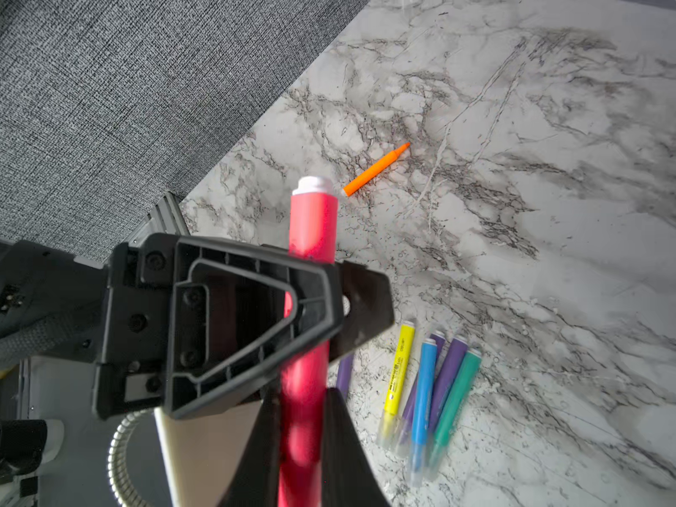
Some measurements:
Prompt: Which is nearer in depth, the surface at [18, 244] or the surface at [116, 298]?
Response: The surface at [116, 298]

Prompt: Does the surface at [609, 433] lie farther from the camera than the surface at [175, 115]? Answer yes or no.
Response: No

Prompt: Estimate the real-world distance between the surface at [116, 298] and the surface at [609, 433].
Response: Roughly 39.4 centimeters

Prompt: Determine the distance from the surface at [449, 228] to the surface at [262, 48].
Response: Roughly 53.8 centimeters

